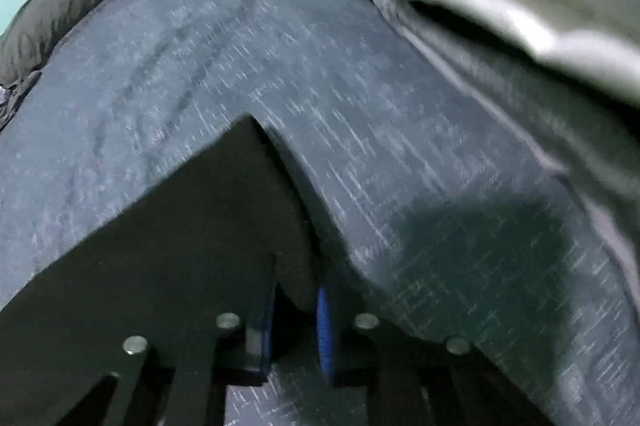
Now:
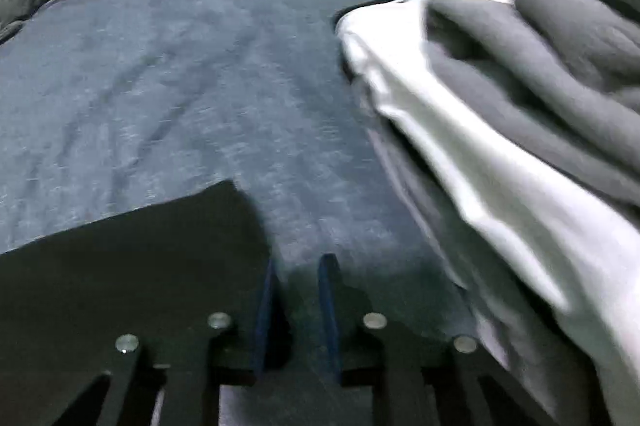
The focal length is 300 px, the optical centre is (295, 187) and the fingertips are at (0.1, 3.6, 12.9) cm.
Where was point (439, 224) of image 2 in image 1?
[512, 96]
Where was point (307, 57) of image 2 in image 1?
out of view
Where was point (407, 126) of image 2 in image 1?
out of view
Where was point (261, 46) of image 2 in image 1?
out of view
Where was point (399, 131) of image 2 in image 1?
[425, 4]
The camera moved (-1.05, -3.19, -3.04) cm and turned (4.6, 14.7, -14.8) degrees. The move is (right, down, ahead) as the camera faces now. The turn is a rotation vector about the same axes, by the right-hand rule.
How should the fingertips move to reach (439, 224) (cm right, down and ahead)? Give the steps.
Match in image 1: (512, 96)
Lens distortion: too large to triangulate
Depth ≈ 16.8 cm
Right of the camera ≈ 8.8 cm
Down from the camera ≈ 2.3 cm
Offset = (right, down, depth) - fingertips = (8.8, 2.3, 16.8) - (0.1, 3.6, 12.9) = (8.7, -1.3, 3.9) cm
Would closing now pinch that exact spot? no
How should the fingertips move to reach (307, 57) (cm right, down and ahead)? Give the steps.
Match in image 1: out of view, so can't triangulate
Depth ≈ 28.9 cm
Right of the camera ≈ 1.2 cm
Down from the camera ≈ -13.5 cm
Offset = (right, down, depth) - fingertips = (1.2, -13.5, 28.9) - (0.1, 3.6, 12.9) = (1.1, -17.1, 16.0) cm
Would closing now pinch that exact spot? no
